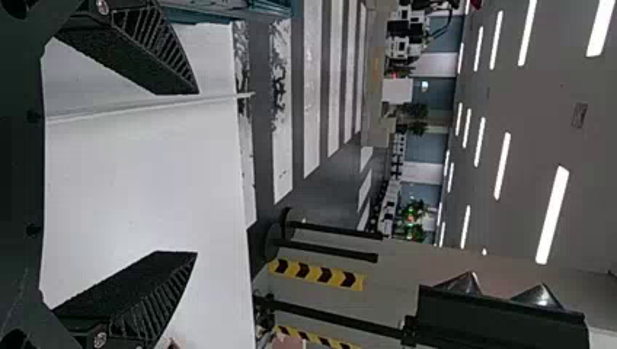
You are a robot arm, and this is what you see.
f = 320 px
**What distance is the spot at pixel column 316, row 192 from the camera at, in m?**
It's about 3.842 m away.

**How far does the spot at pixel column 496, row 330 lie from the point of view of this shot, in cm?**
Around 147.8 cm.

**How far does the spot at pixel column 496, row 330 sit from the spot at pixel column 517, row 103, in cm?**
Roughly 505.4 cm.

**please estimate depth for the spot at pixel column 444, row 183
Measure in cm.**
1334.1 cm, roughly.

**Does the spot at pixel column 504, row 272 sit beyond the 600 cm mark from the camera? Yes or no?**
no

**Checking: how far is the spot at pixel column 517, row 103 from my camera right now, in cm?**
Close to 532.1 cm.

